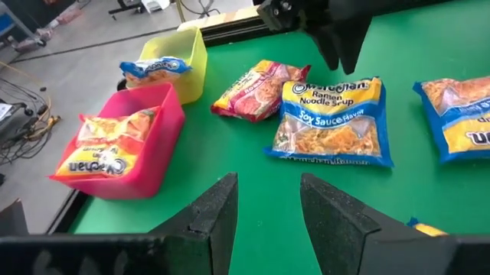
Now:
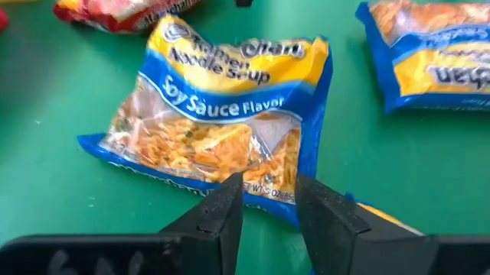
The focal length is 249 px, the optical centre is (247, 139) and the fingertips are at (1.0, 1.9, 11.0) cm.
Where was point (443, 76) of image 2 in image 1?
[479, 138]
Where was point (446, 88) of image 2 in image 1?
[483, 147]
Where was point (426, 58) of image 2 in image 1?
[466, 126]
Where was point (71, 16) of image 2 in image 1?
[222, 112]
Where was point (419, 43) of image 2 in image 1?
[460, 114]
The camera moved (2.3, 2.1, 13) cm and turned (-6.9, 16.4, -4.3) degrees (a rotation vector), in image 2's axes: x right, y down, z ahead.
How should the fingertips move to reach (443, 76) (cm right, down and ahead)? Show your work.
Match in image 1: (479, 138)
Lens distortion: small
With the camera's turn undone = (479, 138) rotated by (6.9, -16.4, 4.3) degrees = (373, 123)
Parallax in x = 373 - 443 = -70 px
Pixels from centre = 373 - 247 = 126 px
Depth = (focal length * move right - pixels from centre * move ahead) / parallax = (249 * 2.3 - 126 * 13) / (-70) = (572.7 - 1638) / (-70) = -1065.3 / (-70) = 15.2 cm
Right of the camera ~ 12.2 cm
Down from the camera ~ -4.0 cm
From the fingertips = (right, down, depth) - fingertips = (12.2, -4.0, 15.2) - (1.0, 1.9, 11.0) = (11.2, -5.9, 4.2) cm
Is that point where the fingertips would close? no
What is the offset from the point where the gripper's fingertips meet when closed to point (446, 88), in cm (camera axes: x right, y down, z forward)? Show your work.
Match in image 1: (483, 147)
Lens distortion: small
With the camera's turn undone = (483, 147) rotated by (6.9, -16.4, 4.3) degrees = (374, 130)
Parallax in x = 374 - 446 = -72 px
Pixels from centre = 374 - 247 = 127 px
Depth = (focal length * move right - pixels from centre * move ahead) / parallax = (249 * 2.3 - 127 * 13) / (-72) = (572.7 - 1651) / (-72) = -1078.3 / (-72) = 15.0 cm
Right of the camera ~ 12.2 cm
Down from the camera ~ -3.2 cm
From the fingertips = (right, down, depth) - fingertips = (12.2, -3.2, 15.0) - (1.0, 1.9, 11.0) = (11.2, -5.1, 4.0) cm
Is that point where the fingertips would close? no
